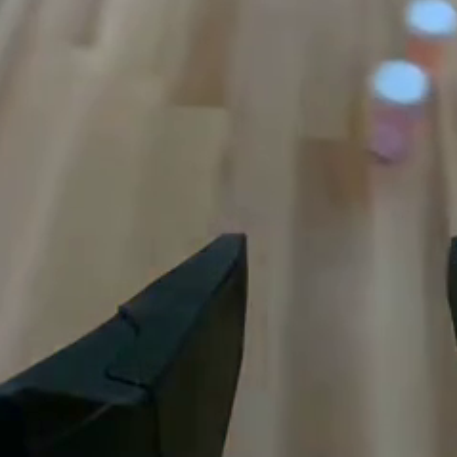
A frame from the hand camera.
> What's the minimum gripper opening that fits around the pink bottle at (398, 83)?
2.5 centimetres
> Depth estimate for the pink bottle at (398, 83), please.
31.3 centimetres
